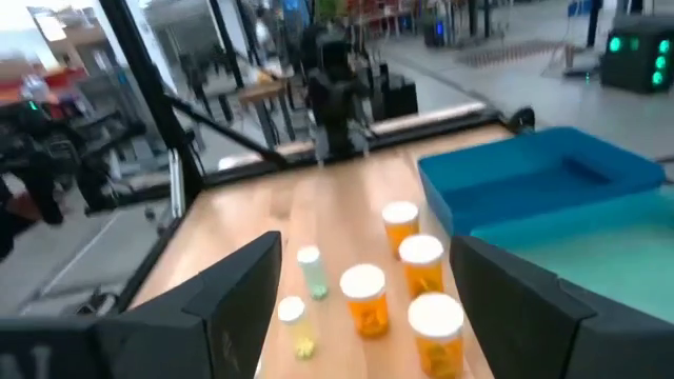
Which lateral direction decreases the gripper's distance from the white cap located at (434,311)?
1. left
2. right
2.
Which way along the image's horizontal axis does the small pale white-capped bottle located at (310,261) need to go to meet the white cap located at (434,311)? Select left or right.
1. left
2. right
2.
